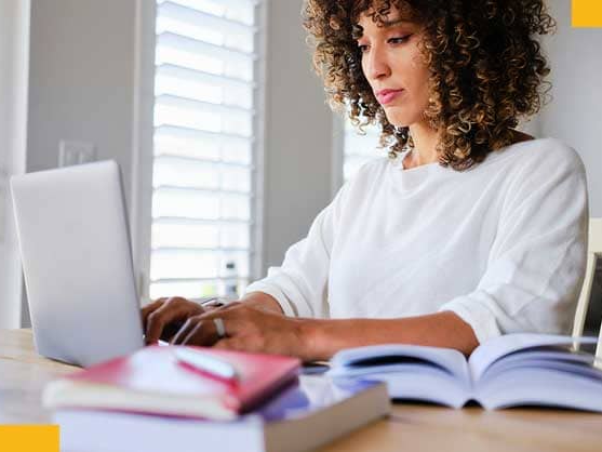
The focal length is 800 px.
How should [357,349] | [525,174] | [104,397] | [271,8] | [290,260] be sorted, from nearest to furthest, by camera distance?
1. [104,397]
2. [357,349]
3. [525,174]
4. [290,260]
5. [271,8]

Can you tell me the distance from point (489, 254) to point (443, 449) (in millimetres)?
742

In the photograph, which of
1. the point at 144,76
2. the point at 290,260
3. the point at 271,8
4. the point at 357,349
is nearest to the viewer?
the point at 357,349

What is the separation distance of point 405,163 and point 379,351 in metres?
0.83

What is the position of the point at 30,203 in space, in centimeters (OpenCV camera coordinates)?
(-29, -2, 88)

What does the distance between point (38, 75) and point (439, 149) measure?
154 centimetres

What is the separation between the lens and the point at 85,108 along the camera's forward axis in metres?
2.64

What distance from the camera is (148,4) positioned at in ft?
9.35

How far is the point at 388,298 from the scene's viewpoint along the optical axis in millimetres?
1336

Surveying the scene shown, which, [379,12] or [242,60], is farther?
[242,60]

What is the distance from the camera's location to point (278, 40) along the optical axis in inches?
134

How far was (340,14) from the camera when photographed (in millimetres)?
1533

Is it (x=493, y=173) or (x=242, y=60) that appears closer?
(x=493, y=173)

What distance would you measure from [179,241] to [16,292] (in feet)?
2.19

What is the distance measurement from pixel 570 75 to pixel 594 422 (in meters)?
4.97

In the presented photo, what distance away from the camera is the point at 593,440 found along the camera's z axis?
587mm

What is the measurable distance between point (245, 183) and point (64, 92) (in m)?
0.91

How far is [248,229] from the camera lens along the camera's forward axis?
3.31m

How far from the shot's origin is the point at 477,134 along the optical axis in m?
1.35

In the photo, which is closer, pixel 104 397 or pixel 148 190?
pixel 104 397

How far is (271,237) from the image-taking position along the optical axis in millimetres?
3413

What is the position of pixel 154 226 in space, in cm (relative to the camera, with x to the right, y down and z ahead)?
(-52, 0, 284)

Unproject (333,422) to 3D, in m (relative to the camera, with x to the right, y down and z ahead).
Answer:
(0.02, 0.14, 0.57)
